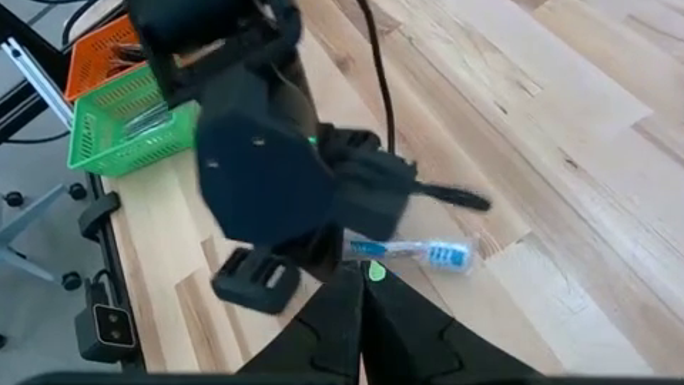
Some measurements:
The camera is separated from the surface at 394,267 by 394 mm.
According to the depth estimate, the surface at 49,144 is 2070 mm from the camera.
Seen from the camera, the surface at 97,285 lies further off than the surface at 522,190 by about 73 mm.
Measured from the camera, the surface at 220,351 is 414 mm away.
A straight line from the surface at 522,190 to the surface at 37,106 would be 688 mm long.
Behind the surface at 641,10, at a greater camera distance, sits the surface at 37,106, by 258 mm.
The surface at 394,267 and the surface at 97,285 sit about 304 mm from each other.
